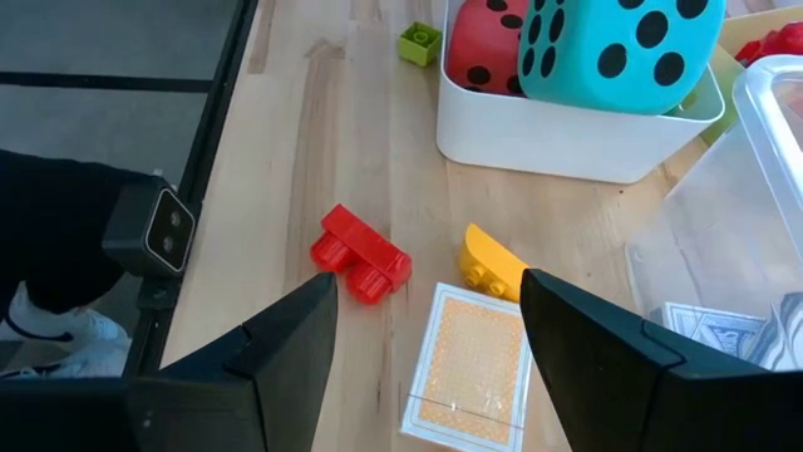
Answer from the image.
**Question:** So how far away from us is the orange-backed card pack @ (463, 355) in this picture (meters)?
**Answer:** 0.243 meters

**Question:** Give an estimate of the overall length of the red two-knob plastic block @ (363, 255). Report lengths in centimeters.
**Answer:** 6.1 centimeters

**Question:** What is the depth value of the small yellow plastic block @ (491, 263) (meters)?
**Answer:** 0.260 meters

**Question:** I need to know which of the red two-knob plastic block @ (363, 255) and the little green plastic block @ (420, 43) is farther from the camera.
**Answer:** the little green plastic block

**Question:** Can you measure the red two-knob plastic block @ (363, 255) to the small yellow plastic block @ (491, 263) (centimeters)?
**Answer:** 8.1 centimeters

